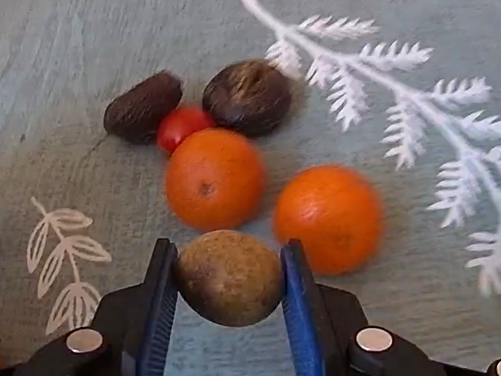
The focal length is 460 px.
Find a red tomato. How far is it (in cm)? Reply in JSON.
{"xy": [185, 119], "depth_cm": 20.1}
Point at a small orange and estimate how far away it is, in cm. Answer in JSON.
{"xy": [327, 207], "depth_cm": 14.8}
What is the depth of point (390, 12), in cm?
26.8
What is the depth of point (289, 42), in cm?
25.9
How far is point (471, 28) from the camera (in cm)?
25.0
